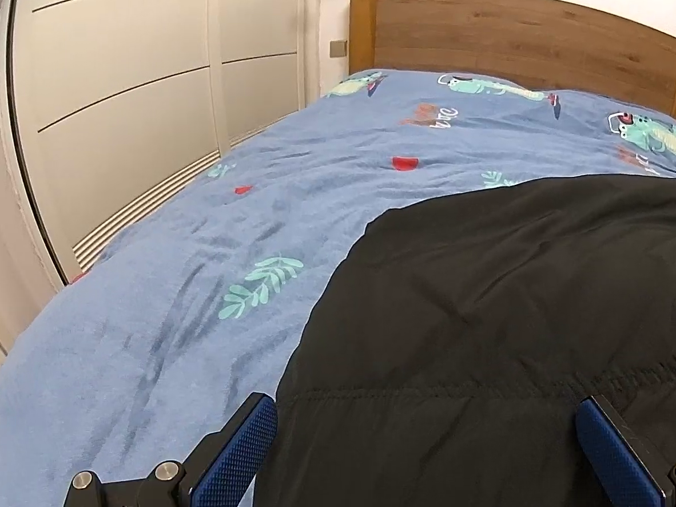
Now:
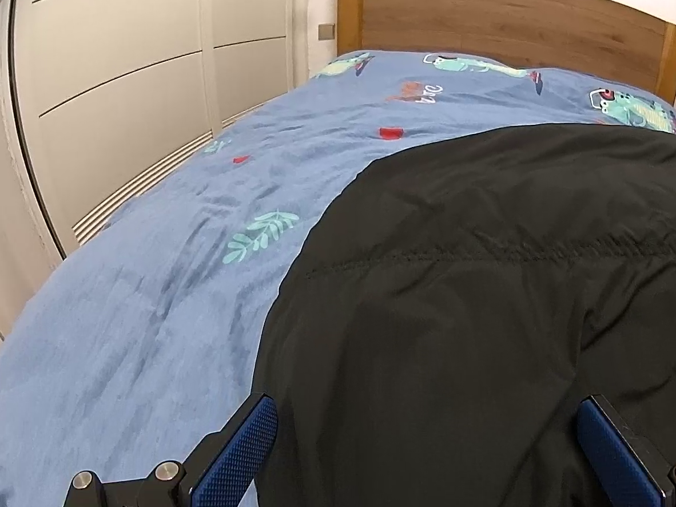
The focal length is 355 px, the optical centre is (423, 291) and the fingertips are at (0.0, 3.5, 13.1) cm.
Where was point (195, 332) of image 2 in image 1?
[187, 403]
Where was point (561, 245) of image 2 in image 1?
[618, 372]
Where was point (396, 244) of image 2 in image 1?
[418, 368]
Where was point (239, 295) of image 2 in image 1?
[235, 367]
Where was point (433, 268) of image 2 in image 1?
[467, 408]
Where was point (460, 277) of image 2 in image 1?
[503, 425]
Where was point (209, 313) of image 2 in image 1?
[202, 381]
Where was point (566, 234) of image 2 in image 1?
[624, 356]
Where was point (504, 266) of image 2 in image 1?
[553, 405]
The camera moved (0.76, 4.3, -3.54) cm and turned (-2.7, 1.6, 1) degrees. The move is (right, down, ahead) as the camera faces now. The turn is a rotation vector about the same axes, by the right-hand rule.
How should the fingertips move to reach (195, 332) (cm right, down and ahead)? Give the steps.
Match in image 1: (187, 403)
Lens distortion: too large to triangulate
Estimated depth ≈ 24.3 cm
Right of the camera ≈ -18.5 cm
Down from the camera ≈ 3.3 cm
Offset = (right, down, depth) − fingertips = (-18.5, 3.3, 24.3) − (0.0, 3.5, 13.1) = (-18.5, -0.2, 11.2) cm
Between the fingers? no
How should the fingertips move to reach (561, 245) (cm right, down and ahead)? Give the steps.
Match in image 1: (618, 372)
Lens distortion: too large to triangulate
Estimated depth ≈ 15.3 cm
Right of the camera ≈ 6.3 cm
Down from the camera ≈ -2.1 cm
Offset = (right, down, depth) − fingertips = (6.3, -2.1, 15.3) − (0.0, 3.5, 13.1) = (6.3, -5.6, 2.2) cm
Between the fingers? no
